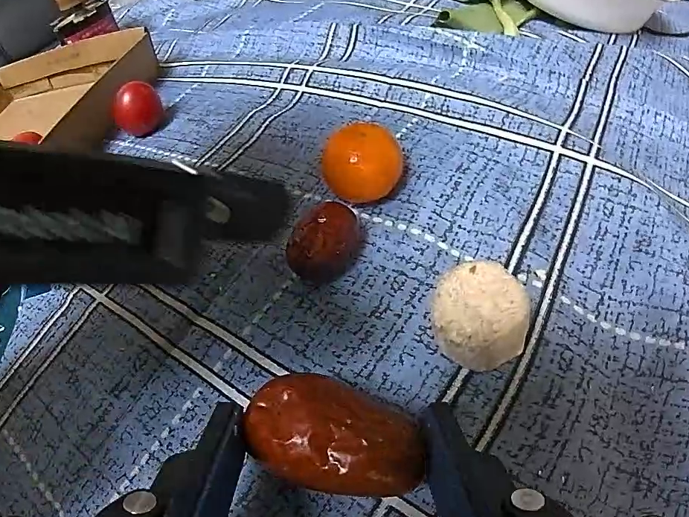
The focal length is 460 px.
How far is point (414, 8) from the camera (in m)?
0.30
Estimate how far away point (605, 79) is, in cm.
21.0
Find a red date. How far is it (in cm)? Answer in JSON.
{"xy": [333, 445], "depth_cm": 10.2}
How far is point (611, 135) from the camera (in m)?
0.18
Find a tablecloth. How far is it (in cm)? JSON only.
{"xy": [652, 305], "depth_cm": 13.2}
